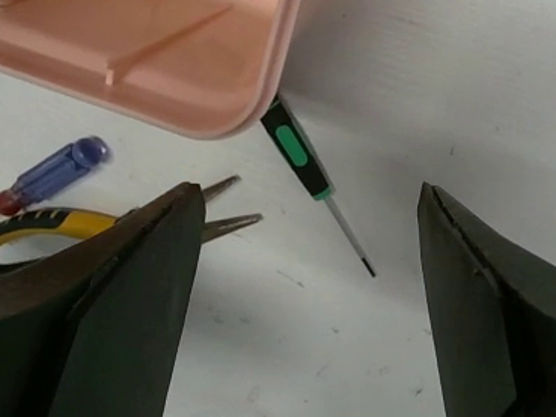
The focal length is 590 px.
State whether the fingertips appear to the right or left of the purple-handled screwdriver at [79, 157] in the image.
Right.
In the photo, does the pliers at [41, 222] need to be moved right or left to come in line with the stationary gripper?
Right.
The purple-handled screwdriver at [79, 157] remains still. In the picture, must the pliers at [41, 222] travel down or up to get to it?
Up.
